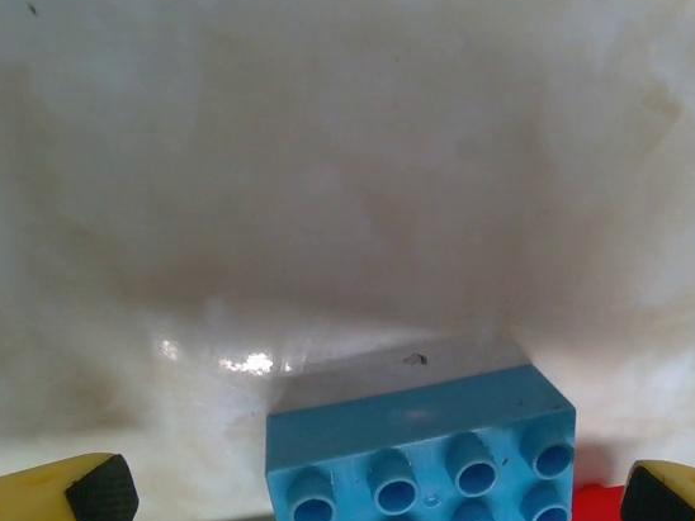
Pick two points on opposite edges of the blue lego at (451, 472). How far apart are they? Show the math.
Real size ≈ 6.1 cm
Endpoints: (273, 507), (572, 449)
Size in the image = √((572 - 273)² + (507 - 449)²) = 305 px
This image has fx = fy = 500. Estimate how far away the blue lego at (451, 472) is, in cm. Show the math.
Depth = focal length · real size / size in the image = 500 · 6.1 / 305 = 10.0 cm
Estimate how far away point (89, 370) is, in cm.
10.0
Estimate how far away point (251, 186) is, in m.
0.093
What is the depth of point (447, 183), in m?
0.099
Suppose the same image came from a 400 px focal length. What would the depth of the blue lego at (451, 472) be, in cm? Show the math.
Depth = focal length · real size / size in the image = 400 · 6.1 / 305 = 8.0 cm
